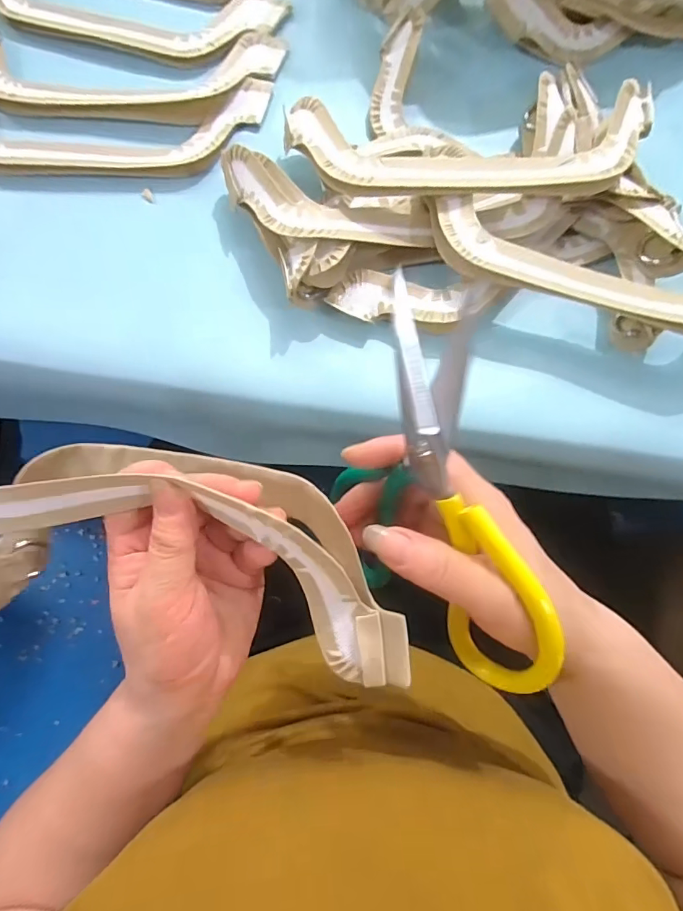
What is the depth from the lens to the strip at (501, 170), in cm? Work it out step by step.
Edges: (285, 140), (650, 121)
Physical size across the line of sight ≈ 24.4 cm
Apparent size = √((650 − 285)² + (140 − 121)²) = 365 px
Focal length ≈ 470 px
Distance = focal length × physical size ÷ apparent size = 470 × 24.4 ÷ 365 = 31.4 cm
